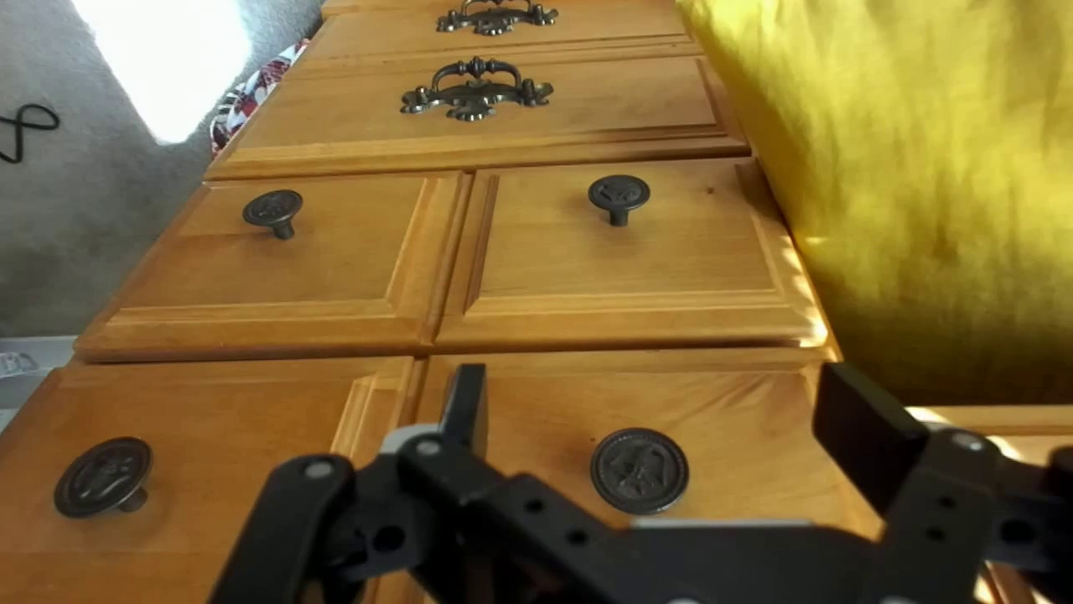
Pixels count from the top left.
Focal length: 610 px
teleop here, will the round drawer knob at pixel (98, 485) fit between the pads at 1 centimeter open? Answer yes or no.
no
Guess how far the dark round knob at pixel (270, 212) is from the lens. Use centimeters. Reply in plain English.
From the viewpoint of this photo, the dark round knob at pixel (270, 212) is 32.9 centimeters away.
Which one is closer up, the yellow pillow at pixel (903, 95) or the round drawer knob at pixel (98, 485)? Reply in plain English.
Weighing the yellow pillow at pixel (903, 95) against the round drawer knob at pixel (98, 485) for camera distance, the nearer is the round drawer knob.
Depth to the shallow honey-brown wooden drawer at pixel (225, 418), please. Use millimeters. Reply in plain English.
The shallow honey-brown wooden drawer at pixel (225, 418) is at a depth of 254 millimeters.
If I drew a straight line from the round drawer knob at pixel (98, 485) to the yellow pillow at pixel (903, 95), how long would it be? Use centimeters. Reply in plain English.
Measured in 3D, the distance from the round drawer knob at pixel (98, 485) to the yellow pillow at pixel (903, 95) is 34.5 centimeters.
